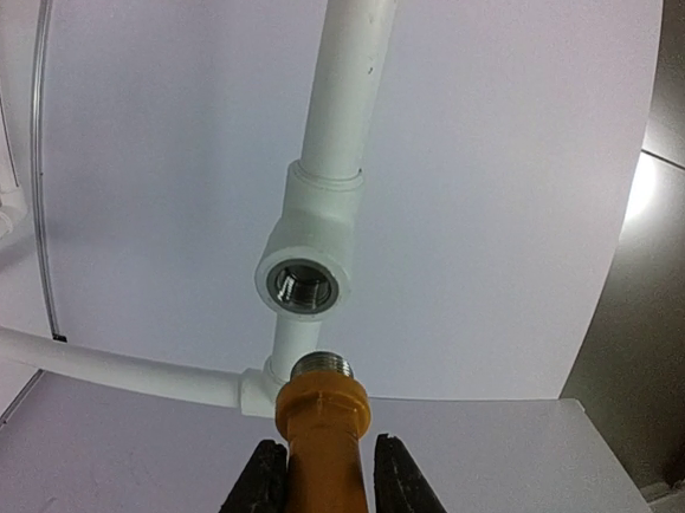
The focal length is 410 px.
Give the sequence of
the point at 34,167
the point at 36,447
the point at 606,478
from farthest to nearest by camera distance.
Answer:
the point at 606,478, the point at 34,167, the point at 36,447

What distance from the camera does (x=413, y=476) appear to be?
74 mm

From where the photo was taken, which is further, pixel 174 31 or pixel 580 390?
pixel 580 390

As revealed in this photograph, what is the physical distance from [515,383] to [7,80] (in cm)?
90.5

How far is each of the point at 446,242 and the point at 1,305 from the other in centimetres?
62.1

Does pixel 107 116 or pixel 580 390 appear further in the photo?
pixel 580 390

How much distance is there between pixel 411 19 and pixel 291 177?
40.1 centimetres

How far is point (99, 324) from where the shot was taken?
58.0cm

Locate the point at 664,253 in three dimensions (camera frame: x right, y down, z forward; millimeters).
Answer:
(662, -4, 660)

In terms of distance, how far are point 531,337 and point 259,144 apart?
53.4cm

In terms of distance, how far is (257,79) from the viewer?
1.551 ft

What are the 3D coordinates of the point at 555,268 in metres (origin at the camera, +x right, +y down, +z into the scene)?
(0.344, 0.020, 0.599)

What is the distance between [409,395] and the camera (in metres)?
0.661

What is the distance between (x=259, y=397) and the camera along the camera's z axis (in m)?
0.276

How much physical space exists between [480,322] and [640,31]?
1.833 feet

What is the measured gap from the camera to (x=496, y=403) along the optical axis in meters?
0.677

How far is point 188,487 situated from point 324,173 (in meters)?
0.456

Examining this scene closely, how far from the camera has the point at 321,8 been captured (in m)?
0.445

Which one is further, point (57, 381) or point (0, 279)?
point (57, 381)

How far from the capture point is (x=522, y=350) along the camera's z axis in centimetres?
64.9

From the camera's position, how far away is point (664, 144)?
575mm

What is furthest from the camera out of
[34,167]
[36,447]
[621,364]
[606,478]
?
[621,364]

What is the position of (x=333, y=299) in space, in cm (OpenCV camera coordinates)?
(-0.4, 1.8, 17.2)
